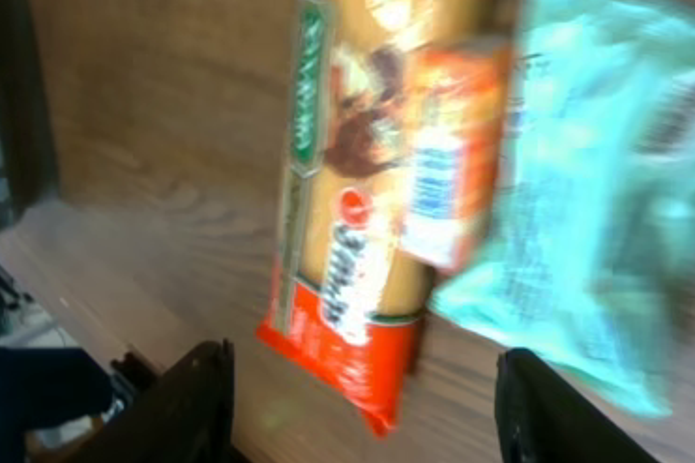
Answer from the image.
Q: How far ahead of your fingertips is the teal packet, counting only the way the gripper faces? I need it in inches. No need to be exact. Use a full sentence.
A: For the fingertips to be even with the teal packet, the arm must advance 3 in.
Q: How far do the fingertips need to slide left or right to match up with the teal packet? I need it in inches. No need to be exact. Use a full sentence.
A: Seen from the wrist camera, the teal packet is offset from the fingertips by 3 in right.
